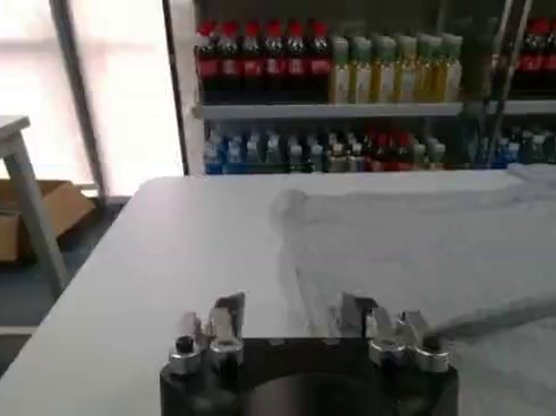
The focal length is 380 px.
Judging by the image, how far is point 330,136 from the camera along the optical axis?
1.392 metres

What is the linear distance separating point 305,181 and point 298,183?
0.034 feet

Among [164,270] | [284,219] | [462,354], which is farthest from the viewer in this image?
[284,219]

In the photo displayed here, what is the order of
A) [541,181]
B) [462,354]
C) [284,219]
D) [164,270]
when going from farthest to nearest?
[541,181] > [284,219] > [164,270] > [462,354]

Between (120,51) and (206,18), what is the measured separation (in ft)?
1.917

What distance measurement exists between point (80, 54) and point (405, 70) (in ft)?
4.860

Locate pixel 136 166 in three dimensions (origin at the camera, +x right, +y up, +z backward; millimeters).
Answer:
(-760, 221, -1997)

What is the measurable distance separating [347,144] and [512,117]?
661 mm

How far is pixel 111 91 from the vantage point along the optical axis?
182.7cm

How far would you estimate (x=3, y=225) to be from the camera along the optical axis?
1577 mm

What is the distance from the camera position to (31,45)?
5.698ft

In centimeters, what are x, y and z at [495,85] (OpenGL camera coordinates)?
(64.8, 36.6, -111.8)

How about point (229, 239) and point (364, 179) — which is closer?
point (229, 239)

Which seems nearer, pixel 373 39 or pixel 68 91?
pixel 373 39

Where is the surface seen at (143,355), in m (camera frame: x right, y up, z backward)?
(-0.091, -0.100, -0.249)

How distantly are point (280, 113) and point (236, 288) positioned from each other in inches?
38.67

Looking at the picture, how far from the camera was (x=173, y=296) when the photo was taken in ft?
0.994

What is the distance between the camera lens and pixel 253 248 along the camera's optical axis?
365 mm

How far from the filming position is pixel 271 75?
3.927 feet

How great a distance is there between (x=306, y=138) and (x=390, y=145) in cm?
30.1

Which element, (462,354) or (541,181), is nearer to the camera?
(462,354)

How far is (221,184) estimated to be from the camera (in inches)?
19.80

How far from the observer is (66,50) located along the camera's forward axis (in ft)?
5.636
